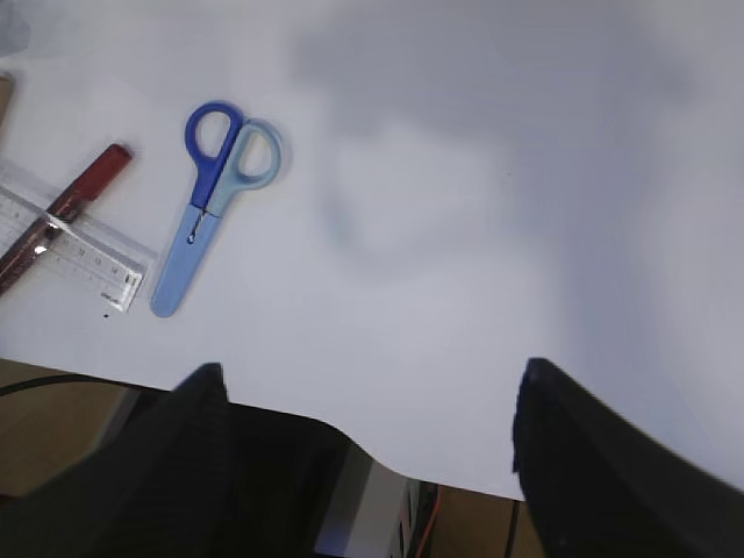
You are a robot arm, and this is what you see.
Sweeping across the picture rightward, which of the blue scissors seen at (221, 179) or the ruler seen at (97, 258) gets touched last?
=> The blue scissors
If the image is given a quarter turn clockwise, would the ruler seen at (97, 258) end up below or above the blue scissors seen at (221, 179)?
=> Above
